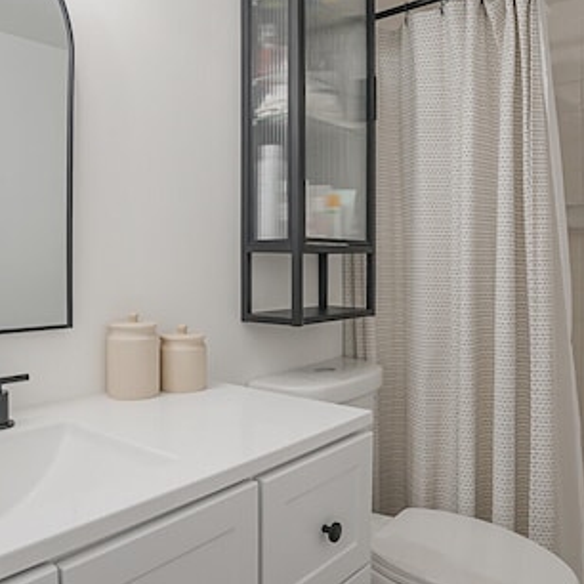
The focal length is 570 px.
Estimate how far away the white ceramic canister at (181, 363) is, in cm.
123.2
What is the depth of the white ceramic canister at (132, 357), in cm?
116.1
